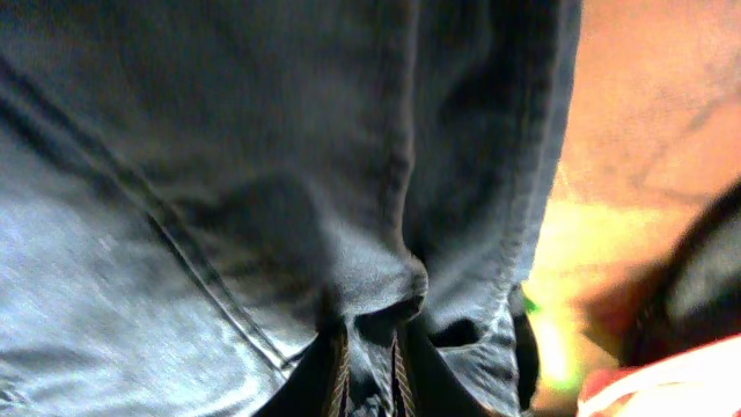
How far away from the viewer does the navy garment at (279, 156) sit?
74 mm

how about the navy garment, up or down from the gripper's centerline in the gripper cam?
up

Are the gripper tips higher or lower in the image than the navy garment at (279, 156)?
lower

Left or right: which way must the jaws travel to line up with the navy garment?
left

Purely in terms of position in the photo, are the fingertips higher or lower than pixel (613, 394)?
higher

